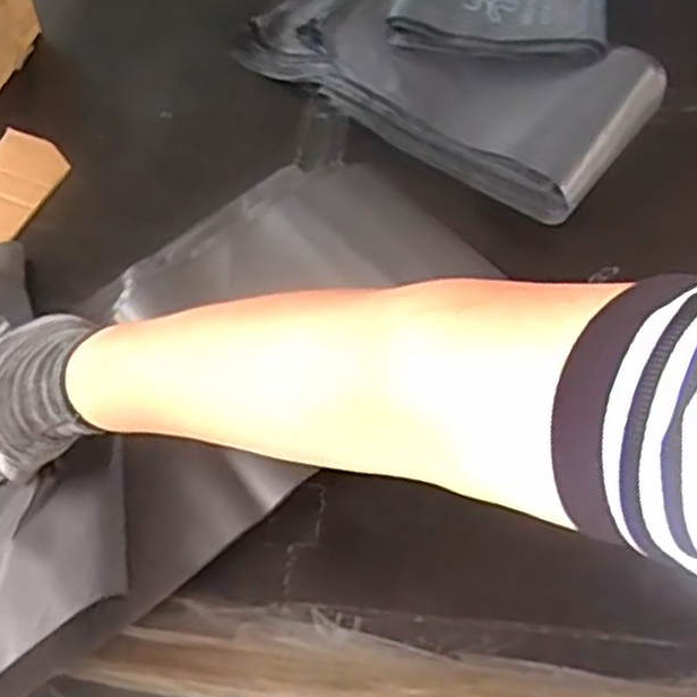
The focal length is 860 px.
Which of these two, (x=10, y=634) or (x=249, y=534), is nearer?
(x=10, y=634)

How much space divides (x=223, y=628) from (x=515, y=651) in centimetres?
17.9

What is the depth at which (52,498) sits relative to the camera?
55.7cm

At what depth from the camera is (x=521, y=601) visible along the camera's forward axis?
1.801 ft

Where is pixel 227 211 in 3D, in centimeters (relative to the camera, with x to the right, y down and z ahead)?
(-10.6, -12.2, 75.3)

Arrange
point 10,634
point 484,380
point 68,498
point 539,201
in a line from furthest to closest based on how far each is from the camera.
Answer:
point 539,201, point 68,498, point 10,634, point 484,380

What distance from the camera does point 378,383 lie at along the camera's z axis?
360mm

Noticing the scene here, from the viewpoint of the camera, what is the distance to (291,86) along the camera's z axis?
82.2 centimetres

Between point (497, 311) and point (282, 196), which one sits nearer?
point (497, 311)

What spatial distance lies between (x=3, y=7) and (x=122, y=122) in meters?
0.153

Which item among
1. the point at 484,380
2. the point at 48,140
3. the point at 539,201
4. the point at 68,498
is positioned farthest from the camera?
the point at 48,140

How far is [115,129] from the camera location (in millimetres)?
825

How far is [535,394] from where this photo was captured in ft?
1.082

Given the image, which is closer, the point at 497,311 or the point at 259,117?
the point at 497,311

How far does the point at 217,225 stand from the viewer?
73.9cm

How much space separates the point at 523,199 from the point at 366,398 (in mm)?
401

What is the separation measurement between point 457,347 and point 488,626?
264 millimetres

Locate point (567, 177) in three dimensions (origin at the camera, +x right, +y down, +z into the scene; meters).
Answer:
(0.175, -0.137, 0.670)

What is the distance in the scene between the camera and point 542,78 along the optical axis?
0.726m

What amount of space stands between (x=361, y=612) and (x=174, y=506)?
137mm

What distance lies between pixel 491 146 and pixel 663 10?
1.148 feet

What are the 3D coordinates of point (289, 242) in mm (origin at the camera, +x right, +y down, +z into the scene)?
(-47, -85, 684)

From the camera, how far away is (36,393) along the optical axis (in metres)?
0.486
